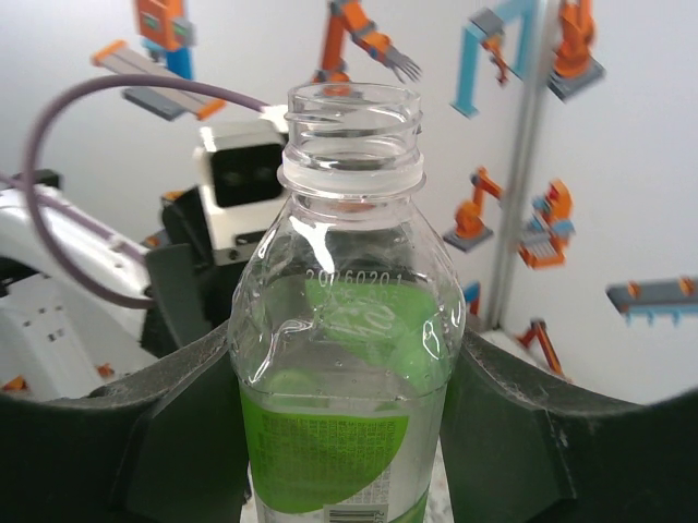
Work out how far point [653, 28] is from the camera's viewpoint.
62.3 cm
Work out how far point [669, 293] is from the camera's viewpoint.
64.0 cm
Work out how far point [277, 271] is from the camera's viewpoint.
9.8 cm
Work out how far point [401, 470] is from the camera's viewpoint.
10.1 cm
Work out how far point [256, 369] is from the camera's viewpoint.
9.5 cm
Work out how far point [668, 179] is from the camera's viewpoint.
62.6 cm
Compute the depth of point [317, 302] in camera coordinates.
9.3 cm
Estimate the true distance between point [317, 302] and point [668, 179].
72.4 cm
